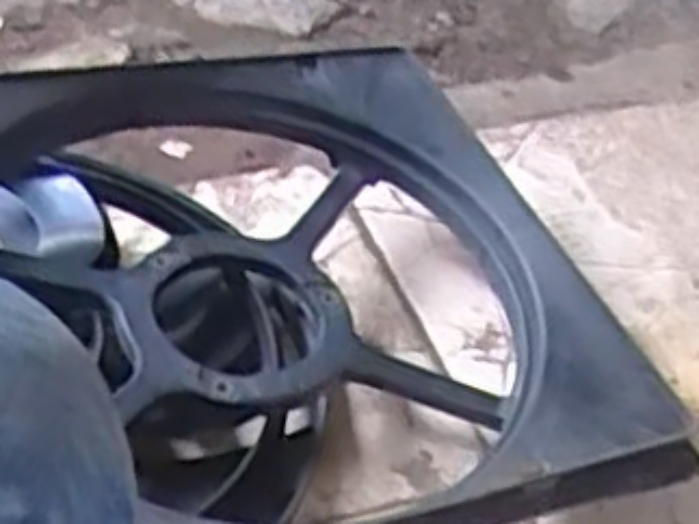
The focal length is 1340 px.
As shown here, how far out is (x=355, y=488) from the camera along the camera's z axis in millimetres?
896

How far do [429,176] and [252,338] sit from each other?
0.596ft

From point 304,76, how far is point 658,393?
368mm

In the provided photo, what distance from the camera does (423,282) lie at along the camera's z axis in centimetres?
106.1

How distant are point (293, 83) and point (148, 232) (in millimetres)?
160

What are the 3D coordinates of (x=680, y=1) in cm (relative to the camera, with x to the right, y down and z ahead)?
(35.4, -27.9, 141.6)

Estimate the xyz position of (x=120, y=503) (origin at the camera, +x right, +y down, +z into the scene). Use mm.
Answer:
(-55, 58, 329)

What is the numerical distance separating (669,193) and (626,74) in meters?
0.17

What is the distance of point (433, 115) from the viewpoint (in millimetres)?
1037

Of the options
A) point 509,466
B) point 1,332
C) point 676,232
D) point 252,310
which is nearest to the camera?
point 1,332

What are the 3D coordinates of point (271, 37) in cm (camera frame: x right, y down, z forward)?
(-8.0, -22.9, 135.8)

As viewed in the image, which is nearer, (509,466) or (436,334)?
(509,466)

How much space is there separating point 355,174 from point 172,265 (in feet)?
0.55

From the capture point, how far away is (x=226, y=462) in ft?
2.98

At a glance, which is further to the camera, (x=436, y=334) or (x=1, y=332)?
(x=436, y=334)

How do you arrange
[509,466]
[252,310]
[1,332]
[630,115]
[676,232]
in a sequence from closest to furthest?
1. [1,332]
2. [509,466]
3. [252,310]
4. [676,232]
5. [630,115]

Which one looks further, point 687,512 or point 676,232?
point 676,232

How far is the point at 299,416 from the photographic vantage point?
3.013ft

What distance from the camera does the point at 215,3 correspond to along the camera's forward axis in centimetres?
139.4

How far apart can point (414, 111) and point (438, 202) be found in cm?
7.9

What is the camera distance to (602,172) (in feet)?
3.95

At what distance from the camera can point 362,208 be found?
44.55 inches

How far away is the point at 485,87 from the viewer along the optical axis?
50.91 inches
